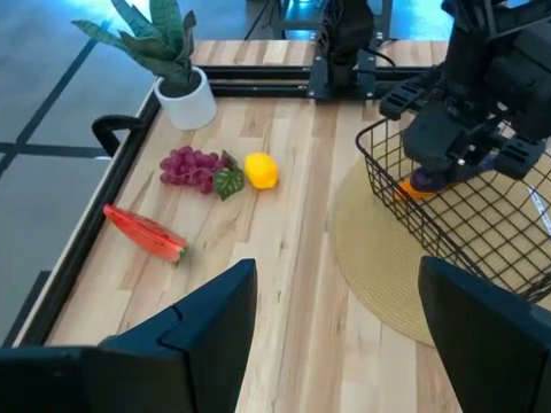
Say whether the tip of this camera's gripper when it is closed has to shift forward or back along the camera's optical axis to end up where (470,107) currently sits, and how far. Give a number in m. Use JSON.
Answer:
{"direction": "forward", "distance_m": 0.249}

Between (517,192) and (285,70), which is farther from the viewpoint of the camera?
(285,70)

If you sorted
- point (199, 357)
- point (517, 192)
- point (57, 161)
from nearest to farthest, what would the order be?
point (199, 357), point (517, 192), point (57, 161)

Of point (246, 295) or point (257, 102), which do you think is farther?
point (257, 102)

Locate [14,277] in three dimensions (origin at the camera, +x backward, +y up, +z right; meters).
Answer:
(-1.652, -0.301, -1.108)

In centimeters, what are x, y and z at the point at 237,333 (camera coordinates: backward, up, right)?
(-8.5, -2.9, -0.9)

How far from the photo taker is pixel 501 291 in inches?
2.98

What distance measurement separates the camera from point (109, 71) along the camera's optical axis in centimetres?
247.3

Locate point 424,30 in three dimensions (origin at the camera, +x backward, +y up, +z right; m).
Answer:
(-2.211, 1.080, 0.912)

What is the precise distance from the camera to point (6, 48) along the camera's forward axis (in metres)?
2.800

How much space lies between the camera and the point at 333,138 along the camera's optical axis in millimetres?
663

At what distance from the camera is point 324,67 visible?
0.731 m

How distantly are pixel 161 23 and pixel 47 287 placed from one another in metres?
0.434

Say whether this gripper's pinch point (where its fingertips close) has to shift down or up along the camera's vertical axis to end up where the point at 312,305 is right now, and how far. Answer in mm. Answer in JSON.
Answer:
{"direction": "down", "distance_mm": 113}

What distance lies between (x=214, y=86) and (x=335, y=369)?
58.6cm

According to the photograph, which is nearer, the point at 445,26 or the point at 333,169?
the point at 333,169

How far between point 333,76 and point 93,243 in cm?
50.5

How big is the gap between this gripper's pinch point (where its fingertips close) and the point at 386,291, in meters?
0.413

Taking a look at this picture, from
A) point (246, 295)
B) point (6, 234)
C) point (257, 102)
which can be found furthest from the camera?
point (6, 234)

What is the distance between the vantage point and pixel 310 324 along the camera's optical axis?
483 millimetres

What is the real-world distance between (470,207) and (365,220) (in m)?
0.159

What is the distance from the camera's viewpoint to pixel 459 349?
8.0 cm

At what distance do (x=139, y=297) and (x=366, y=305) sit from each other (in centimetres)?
32.0

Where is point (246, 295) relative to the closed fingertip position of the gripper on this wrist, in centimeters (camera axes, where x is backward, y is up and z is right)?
(1.7, -0.1, -2.5)

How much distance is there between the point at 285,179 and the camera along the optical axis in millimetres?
626

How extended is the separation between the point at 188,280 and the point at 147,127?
0.343 metres

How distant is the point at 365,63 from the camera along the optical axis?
708 millimetres
